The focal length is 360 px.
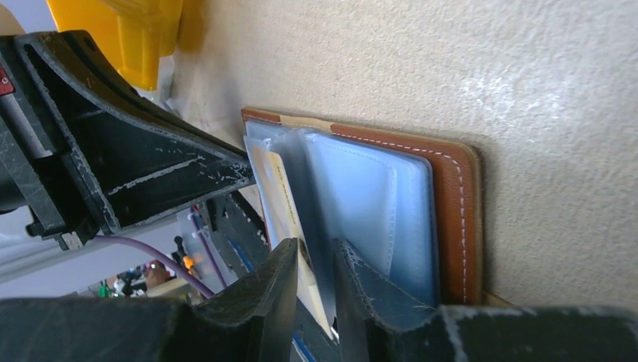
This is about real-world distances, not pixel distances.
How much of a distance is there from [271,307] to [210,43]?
0.662ft

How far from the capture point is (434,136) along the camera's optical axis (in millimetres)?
95

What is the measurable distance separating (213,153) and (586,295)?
0.174 meters

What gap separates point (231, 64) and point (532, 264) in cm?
18.4

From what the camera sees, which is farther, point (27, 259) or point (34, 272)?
point (34, 272)

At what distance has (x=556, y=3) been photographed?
62 mm

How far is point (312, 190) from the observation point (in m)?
0.147

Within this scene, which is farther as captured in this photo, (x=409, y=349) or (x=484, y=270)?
(x=484, y=270)

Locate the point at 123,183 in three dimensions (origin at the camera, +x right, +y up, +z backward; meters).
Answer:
(-0.102, -0.001, -0.187)

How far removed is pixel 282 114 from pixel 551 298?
4.95 inches

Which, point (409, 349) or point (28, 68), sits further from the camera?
point (28, 68)

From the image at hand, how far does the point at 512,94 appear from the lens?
7.4 cm

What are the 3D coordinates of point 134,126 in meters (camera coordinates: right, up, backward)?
(-0.094, 0.028, -0.183)

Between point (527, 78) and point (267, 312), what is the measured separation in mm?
68

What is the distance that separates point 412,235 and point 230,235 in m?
0.279

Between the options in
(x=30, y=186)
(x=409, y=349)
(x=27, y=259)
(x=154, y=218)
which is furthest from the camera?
(x=27, y=259)

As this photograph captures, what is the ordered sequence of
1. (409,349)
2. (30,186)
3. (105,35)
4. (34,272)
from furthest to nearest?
1. (34,272)
2. (105,35)
3. (30,186)
4. (409,349)

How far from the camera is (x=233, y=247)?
34.4cm

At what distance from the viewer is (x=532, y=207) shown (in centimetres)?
7.8

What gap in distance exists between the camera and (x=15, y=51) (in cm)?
14.9

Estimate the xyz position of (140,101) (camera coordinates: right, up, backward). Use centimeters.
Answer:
(-9.7, 4.3, -19.5)

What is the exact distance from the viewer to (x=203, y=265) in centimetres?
58.3

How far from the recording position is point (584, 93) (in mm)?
63
